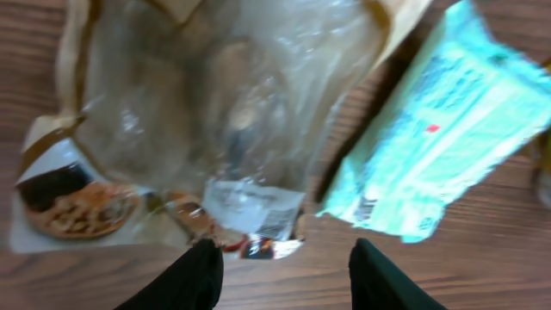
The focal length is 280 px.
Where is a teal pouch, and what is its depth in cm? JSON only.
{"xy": [466, 111], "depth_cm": 12.7}
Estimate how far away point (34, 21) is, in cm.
12.0
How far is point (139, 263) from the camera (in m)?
0.194
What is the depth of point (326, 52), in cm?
12.2
